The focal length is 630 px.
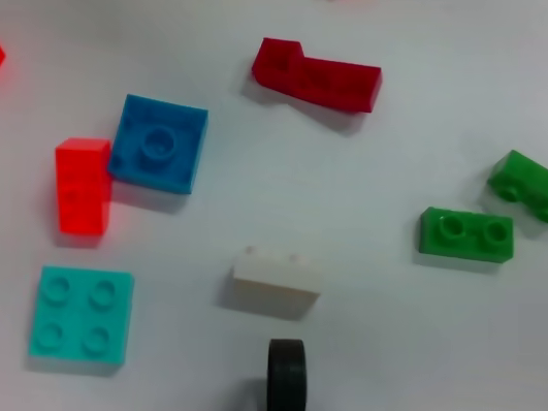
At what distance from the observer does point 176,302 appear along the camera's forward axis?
22.8 centimetres

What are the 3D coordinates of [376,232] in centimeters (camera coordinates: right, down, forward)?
(3.9, 1.0, 24.0)

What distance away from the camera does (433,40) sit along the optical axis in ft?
0.874

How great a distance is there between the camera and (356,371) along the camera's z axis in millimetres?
224

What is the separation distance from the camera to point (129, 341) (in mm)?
222

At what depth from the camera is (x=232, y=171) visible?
0.244 m

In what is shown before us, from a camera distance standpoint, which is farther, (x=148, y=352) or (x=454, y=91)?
(x=454, y=91)

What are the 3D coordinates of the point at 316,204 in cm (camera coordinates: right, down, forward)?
(1.6, 0.0, 24.2)

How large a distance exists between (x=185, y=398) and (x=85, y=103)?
0.398ft

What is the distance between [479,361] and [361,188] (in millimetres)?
76

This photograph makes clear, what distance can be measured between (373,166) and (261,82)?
0.182 feet

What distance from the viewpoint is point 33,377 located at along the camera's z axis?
21.7 cm

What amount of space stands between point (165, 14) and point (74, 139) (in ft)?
0.230

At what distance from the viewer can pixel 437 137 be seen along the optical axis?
25.3 centimetres

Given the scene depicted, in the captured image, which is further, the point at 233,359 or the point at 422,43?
the point at 422,43

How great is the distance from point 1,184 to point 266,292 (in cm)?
11.0

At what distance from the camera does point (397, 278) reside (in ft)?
0.770

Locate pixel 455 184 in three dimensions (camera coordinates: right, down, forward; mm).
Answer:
(70, -8, 248)

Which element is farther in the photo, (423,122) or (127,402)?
(423,122)

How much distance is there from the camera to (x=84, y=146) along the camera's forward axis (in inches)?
8.79

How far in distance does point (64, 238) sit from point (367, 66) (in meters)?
0.132
